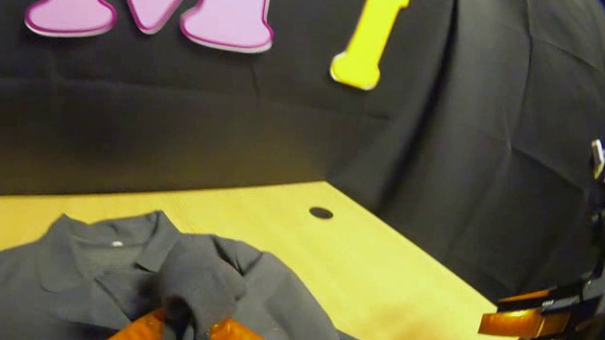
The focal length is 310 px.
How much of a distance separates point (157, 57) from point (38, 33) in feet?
0.551

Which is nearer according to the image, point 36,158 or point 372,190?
point 36,158

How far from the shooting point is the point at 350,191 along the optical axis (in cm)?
80.7

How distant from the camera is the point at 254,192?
0.621 metres

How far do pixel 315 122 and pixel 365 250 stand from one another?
28.7 cm

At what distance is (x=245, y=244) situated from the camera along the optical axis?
16.63 inches

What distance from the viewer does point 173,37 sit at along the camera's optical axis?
1.170 feet

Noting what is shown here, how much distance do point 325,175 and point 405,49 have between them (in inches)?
15.12

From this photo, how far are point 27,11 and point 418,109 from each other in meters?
0.816

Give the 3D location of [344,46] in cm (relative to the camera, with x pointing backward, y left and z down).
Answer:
(-53.3, -9.4, -25.2)

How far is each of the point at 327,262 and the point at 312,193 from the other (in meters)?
0.236

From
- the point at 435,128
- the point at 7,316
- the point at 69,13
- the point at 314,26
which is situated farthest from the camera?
the point at 435,128

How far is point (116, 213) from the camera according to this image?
0.426 metres

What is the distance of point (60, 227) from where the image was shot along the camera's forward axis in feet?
1.022

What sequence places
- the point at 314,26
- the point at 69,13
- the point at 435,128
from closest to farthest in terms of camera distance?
the point at 69,13
the point at 314,26
the point at 435,128

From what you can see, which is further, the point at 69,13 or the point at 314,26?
the point at 314,26

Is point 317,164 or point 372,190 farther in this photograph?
point 372,190

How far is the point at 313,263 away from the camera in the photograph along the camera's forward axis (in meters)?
0.479

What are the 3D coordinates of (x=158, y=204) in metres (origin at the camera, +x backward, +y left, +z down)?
(-0.488, 0.246, 0.069)

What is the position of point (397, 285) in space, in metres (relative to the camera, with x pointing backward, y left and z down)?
(-0.483, -0.179, 0.214)

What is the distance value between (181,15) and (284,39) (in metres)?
0.171

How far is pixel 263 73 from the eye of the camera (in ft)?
1.552

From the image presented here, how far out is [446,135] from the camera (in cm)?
71.1
